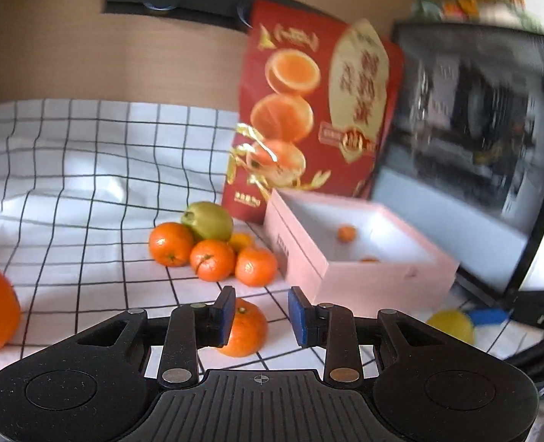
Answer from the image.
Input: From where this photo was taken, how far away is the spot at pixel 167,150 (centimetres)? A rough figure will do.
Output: Around 42 centimetres
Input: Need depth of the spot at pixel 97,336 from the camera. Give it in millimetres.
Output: Around 71 millimetres
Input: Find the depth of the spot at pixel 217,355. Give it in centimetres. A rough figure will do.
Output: Around 20 centimetres
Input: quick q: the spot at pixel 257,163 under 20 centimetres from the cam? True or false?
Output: False
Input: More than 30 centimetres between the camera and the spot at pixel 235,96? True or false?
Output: True
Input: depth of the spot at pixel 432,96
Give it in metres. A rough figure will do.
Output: Around 0.40 metres
